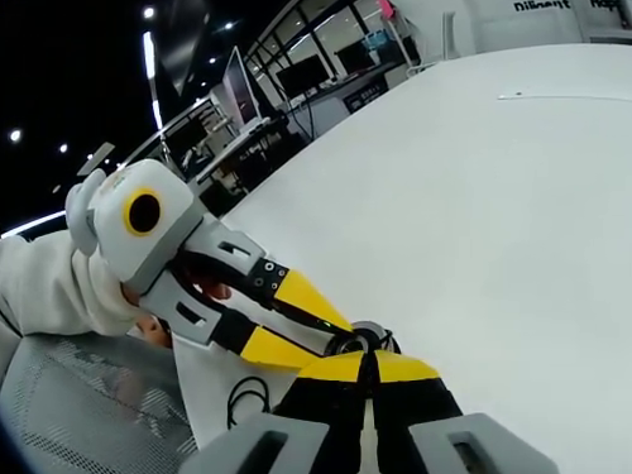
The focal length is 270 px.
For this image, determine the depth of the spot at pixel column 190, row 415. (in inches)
7.3 inches.

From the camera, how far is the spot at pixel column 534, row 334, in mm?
95 millimetres.

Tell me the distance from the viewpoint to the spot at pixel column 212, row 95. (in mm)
4297 millimetres.

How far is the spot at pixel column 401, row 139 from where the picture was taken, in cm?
37.3 centimetres.

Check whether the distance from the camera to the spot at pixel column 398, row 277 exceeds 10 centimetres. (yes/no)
Yes.

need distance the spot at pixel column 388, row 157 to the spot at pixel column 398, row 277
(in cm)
21.9 centimetres.

